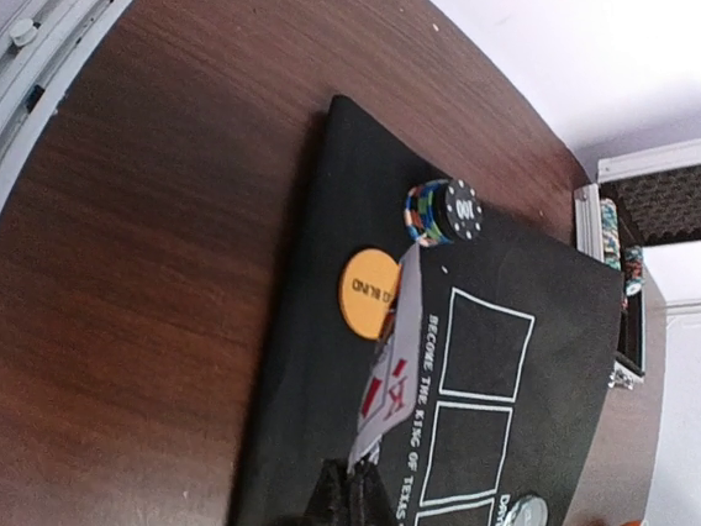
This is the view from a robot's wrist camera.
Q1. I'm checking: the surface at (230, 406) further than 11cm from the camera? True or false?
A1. true

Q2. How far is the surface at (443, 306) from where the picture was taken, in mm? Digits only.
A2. 268

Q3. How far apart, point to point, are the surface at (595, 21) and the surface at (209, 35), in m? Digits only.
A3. 0.341

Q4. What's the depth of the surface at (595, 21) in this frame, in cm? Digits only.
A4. 29.9

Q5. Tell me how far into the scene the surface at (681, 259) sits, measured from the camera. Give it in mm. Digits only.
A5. 627

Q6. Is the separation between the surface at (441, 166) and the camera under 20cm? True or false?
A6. false

